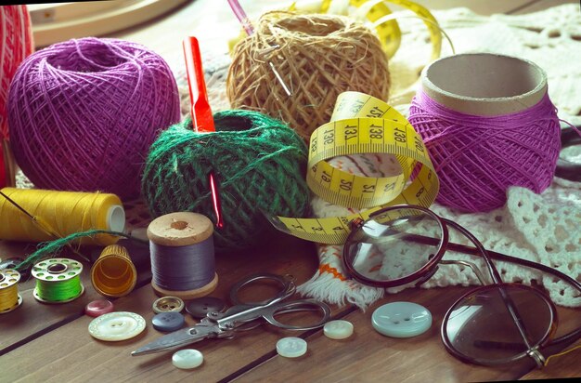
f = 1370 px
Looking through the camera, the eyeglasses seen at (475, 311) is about 25.6 inches away.
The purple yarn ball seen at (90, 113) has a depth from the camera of 29.1 inches.
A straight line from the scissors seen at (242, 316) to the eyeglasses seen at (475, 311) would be 4.3 inches long.
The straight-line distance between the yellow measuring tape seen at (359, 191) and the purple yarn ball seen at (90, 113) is 5.9 inches.
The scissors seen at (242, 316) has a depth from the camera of 25.7 inches.
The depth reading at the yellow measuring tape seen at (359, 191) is 28.5 inches.
